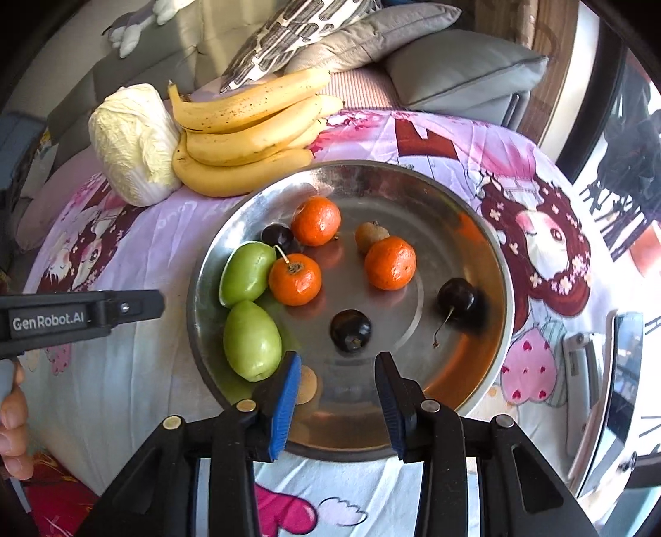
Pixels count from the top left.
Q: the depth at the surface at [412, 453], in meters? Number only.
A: 0.064
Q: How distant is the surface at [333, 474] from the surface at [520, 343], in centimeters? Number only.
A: 16.3
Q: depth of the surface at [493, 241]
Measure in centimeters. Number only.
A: 16.0
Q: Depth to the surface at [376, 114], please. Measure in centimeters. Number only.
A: 31.9
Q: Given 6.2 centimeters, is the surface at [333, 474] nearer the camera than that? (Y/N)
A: N
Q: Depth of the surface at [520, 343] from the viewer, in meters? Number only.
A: 0.155
